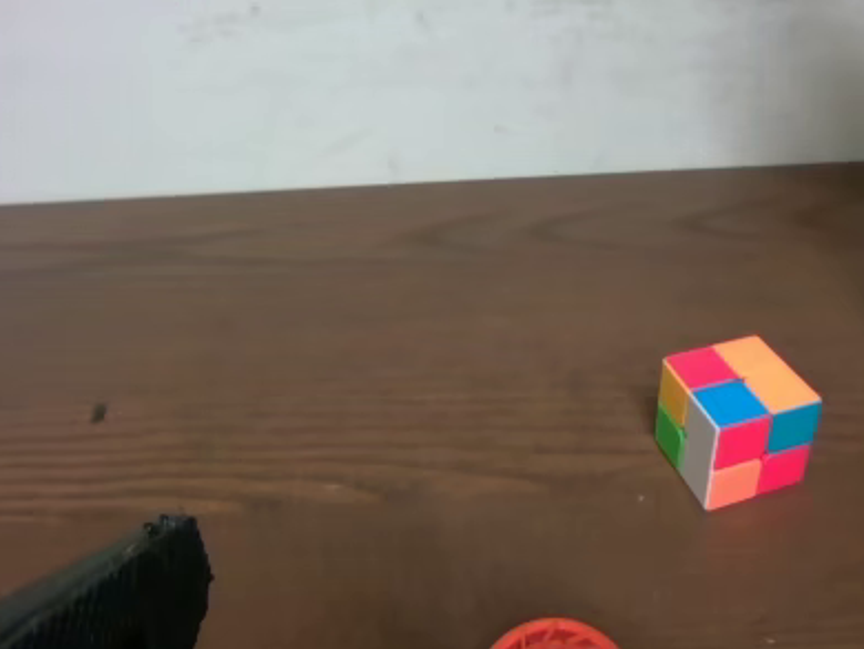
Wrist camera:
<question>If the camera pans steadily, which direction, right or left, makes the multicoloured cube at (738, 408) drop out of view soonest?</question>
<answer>left</answer>
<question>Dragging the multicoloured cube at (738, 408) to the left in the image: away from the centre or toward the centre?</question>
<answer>toward the centre</answer>
